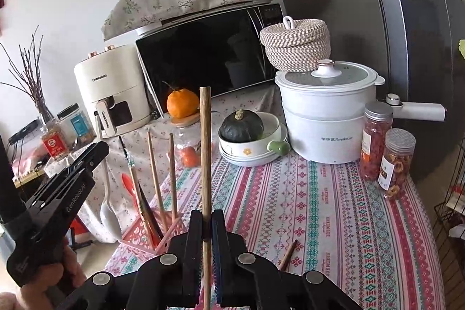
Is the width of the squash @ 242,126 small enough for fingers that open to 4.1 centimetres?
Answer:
Nope.
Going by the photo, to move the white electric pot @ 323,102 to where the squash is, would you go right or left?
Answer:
Left.
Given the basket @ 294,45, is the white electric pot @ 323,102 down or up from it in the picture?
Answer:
Down.
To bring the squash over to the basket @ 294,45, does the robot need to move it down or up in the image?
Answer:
Up.
